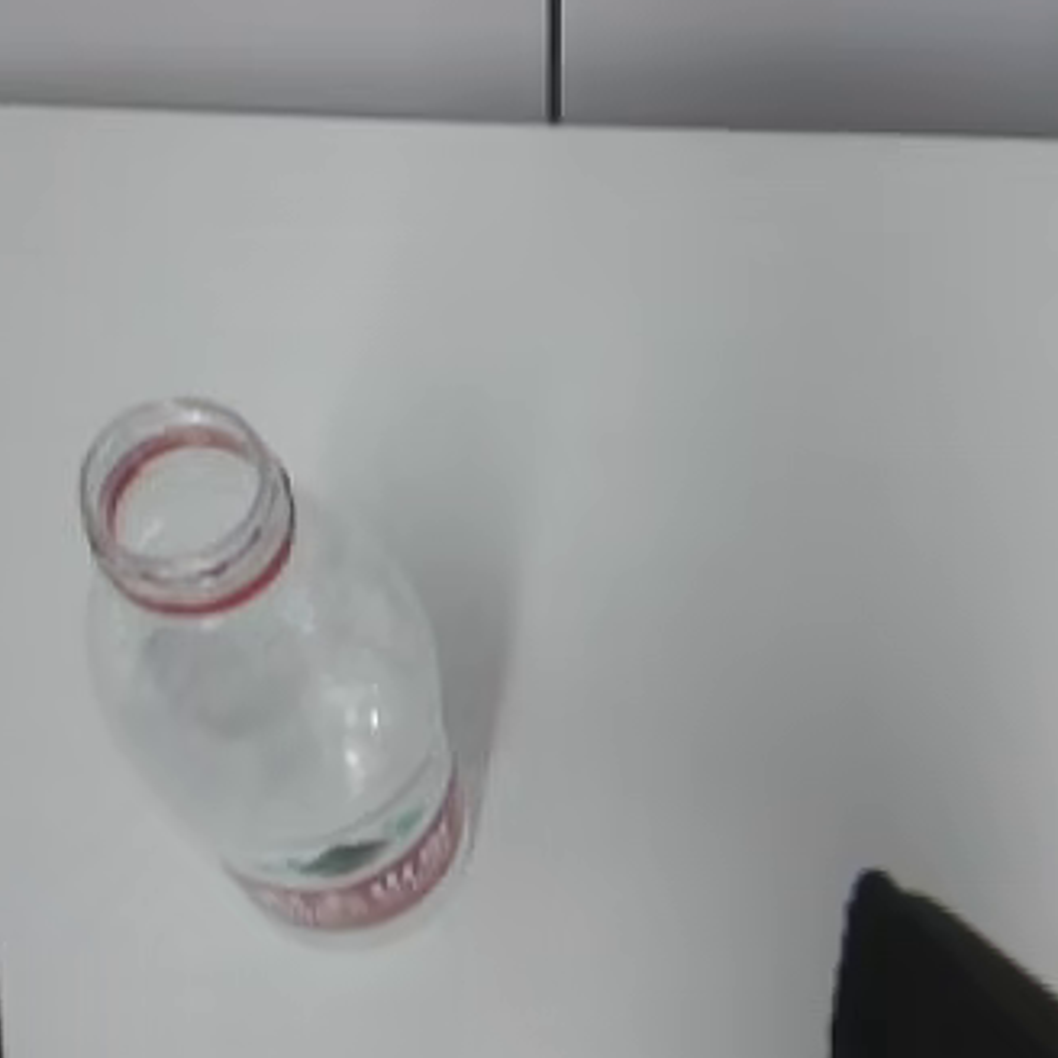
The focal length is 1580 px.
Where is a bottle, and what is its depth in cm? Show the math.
Location: (279, 688)
Endpoints: (133, 762), (396, 565)
Span in pixels = √((396 − 133)² + (762 − 565)²) = 329 px
Real span ≈ 6.4 cm
Depth = focal length × real span ÷ span in pixels = 1580 × 6.4 ÷ 329 = 30.7 cm
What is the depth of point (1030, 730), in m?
0.435
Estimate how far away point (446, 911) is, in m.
0.432
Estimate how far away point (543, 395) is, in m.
0.483
